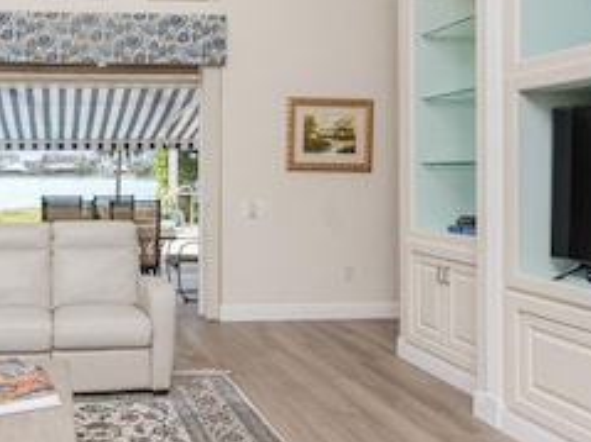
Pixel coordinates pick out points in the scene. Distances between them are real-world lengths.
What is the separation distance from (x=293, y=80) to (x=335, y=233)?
4.45 ft

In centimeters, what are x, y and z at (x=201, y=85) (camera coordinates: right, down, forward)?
(-84, -119, 558)

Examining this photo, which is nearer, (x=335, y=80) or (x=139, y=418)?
(x=139, y=418)

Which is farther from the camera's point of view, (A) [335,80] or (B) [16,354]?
(A) [335,80]

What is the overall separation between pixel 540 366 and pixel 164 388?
1.81 m

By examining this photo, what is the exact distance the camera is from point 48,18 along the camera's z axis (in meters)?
4.82

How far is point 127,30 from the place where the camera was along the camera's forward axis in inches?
199

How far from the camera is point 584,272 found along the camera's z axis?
346cm

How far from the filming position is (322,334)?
5322 mm

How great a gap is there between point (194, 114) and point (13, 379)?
8441 millimetres

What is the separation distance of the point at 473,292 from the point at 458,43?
1.59 m

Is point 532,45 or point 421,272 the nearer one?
point 532,45

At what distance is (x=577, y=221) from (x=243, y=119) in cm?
285

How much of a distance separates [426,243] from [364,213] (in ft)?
4.90

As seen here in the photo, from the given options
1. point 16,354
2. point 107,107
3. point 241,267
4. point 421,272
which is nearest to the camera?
point 16,354

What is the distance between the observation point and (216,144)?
5.50m

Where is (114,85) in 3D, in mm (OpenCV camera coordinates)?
(-2102, -1582, 7207)

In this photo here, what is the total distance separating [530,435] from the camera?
3.45 metres

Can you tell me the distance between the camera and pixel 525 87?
11.1ft

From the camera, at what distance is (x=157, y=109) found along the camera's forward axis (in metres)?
10.0

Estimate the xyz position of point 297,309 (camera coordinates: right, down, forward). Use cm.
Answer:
(-6, 73, 579)

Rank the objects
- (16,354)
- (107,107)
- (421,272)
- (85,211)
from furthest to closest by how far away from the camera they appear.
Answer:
(107,107), (85,211), (421,272), (16,354)

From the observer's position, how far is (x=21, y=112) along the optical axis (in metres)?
9.60
